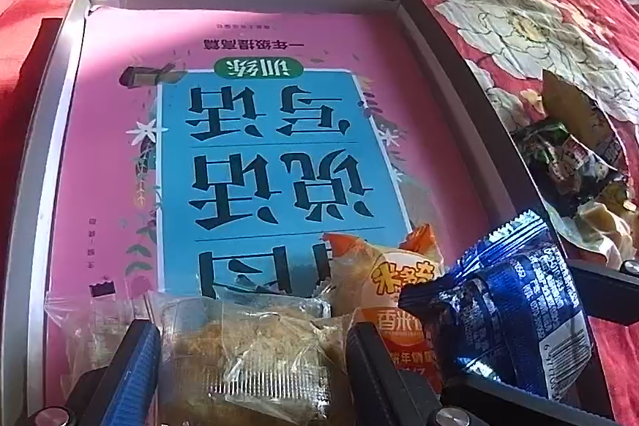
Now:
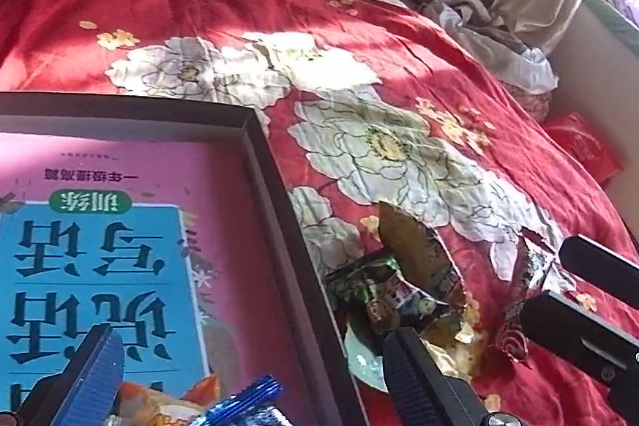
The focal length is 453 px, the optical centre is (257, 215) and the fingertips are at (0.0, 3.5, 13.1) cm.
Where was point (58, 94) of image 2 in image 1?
out of view
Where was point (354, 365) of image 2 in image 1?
[554, 219]
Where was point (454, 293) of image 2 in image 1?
[619, 162]
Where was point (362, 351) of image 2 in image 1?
[552, 210]
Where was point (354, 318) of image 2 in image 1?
[539, 178]
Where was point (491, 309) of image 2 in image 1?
out of view
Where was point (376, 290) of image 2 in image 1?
[554, 151]
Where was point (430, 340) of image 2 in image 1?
[606, 205]
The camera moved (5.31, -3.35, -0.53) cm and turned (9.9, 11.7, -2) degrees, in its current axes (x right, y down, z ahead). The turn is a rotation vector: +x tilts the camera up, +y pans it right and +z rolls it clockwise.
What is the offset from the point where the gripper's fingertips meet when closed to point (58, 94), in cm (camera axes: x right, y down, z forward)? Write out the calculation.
In image 1: out of view, so can't triangulate
Depth ≈ 28.0 cm
Right of the camera ≈ -13.5 cm
Down from the camera ≈ -8.3 cm
Offset = (right, down, depth) - fingertips = (-13.5, -8.3, 28.0) - (0.0, 3.5, 13.1) = (-13.5, -11.8, 14.9) cm
Would closing now pinch that exact spot? no
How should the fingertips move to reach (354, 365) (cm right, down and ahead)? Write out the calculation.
In image 1: (554, 219)
Lens distortion: too large to triangulate
Depth ≈ 21.0 cm
Right of the camera ≈ 4.8 cm
Down from the camera ≈ 7.4 cm
Offset = (right, down, depth) - fingertips = (4.8, 7.4, 21.0) - (0.0, 3.5, 13.1) = (4.8, 3.9, 7.9) cm
Would closing now pinch that exact spot? no
